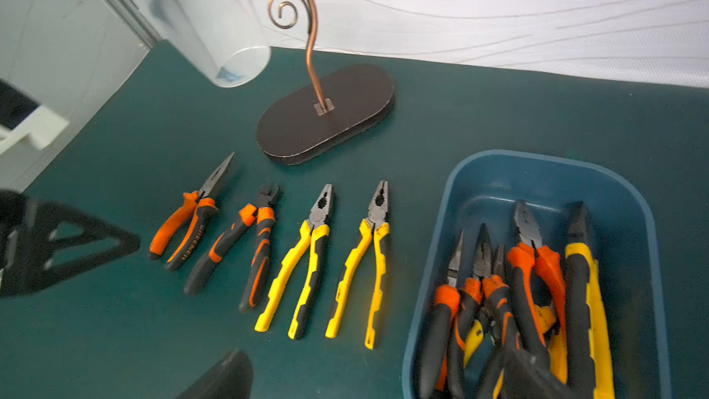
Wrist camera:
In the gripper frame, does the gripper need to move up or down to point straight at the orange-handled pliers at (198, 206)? Move the gripper down.
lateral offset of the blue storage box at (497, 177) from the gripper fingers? 136 mm to the right, roughly.
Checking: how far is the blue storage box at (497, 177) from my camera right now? I'd say 294 mm.
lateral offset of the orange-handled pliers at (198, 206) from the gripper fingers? About 237 mm to the left, I think.
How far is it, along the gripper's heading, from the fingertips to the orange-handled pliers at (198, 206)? The orange-handled pliers at (198, 206) are 270 mm ahead.
